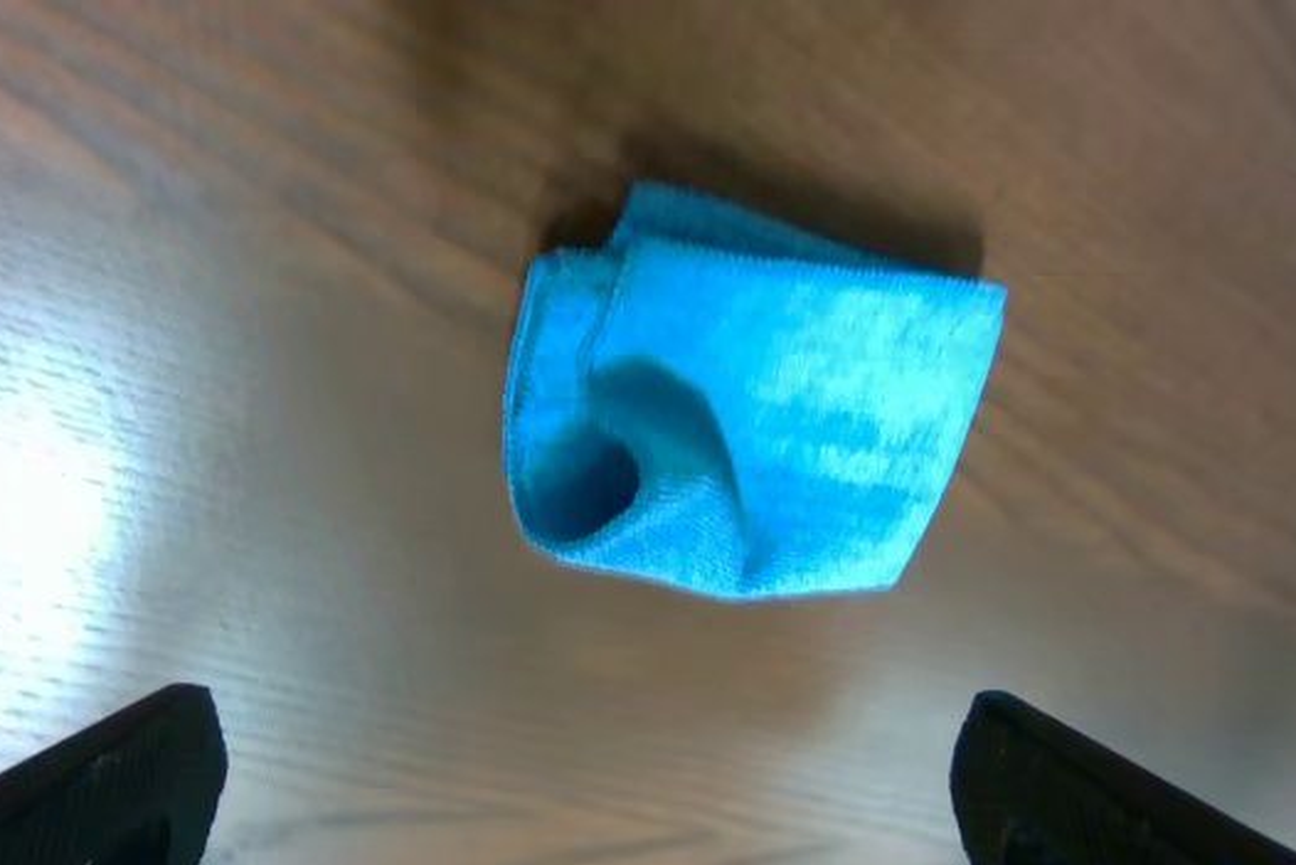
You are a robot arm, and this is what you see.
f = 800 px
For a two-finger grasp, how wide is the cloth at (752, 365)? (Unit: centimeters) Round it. around 11 centimeters
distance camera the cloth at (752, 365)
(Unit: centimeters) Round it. around 23 centimeters
